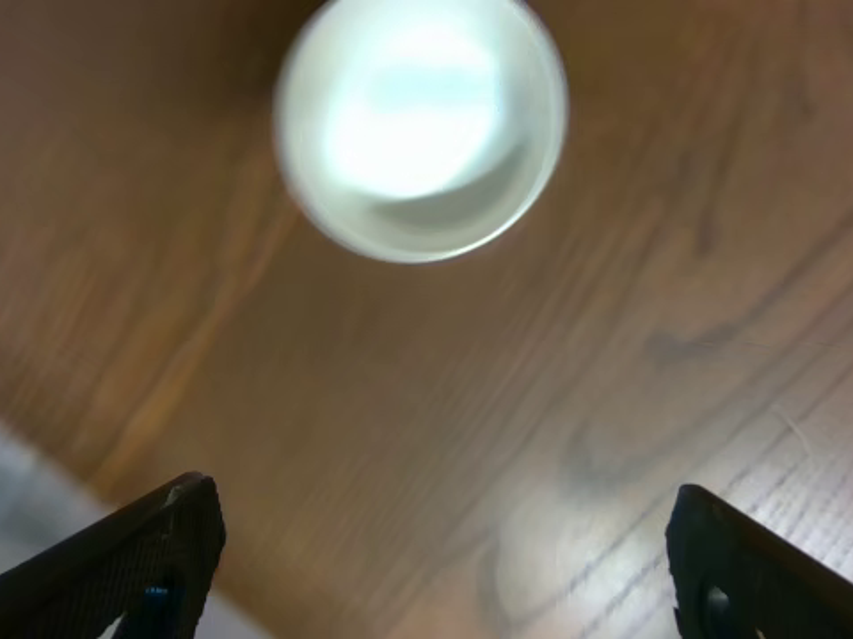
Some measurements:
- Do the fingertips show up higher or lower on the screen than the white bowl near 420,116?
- The fingertips are lower in the photo.
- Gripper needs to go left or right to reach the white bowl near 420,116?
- Looks like left.
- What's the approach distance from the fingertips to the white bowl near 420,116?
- Around 23 cm forward.
